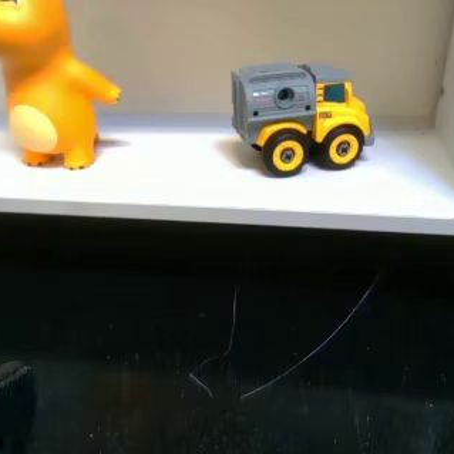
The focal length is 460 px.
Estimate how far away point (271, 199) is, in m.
0.31
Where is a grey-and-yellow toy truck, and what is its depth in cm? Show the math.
Location: (301, 115)
Edge pixels: (297, 66), (306, 159)
Apparent size = sqrt((306 - 297)^2 + (159 - 66)^2) = 93 px
Real size: about 6.4 cm
Depth = focal length * real size / apparent size = 460 * 6.4 / 93 = 31.7 cm
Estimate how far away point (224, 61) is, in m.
0.44
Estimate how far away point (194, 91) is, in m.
0.46
